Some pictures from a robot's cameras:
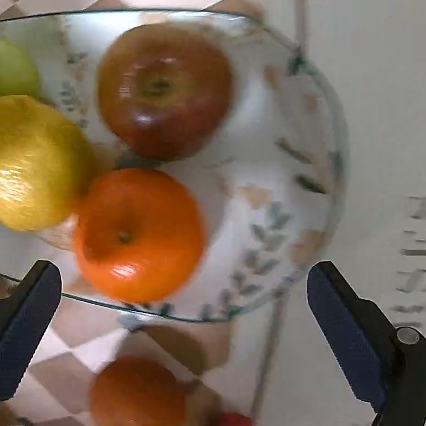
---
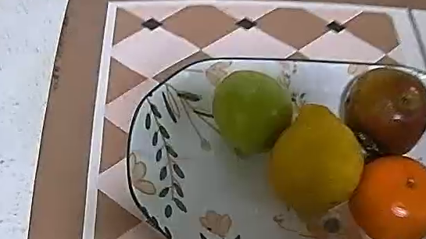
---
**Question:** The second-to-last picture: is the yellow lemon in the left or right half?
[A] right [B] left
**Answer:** B

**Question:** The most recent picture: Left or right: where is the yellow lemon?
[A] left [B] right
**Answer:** B

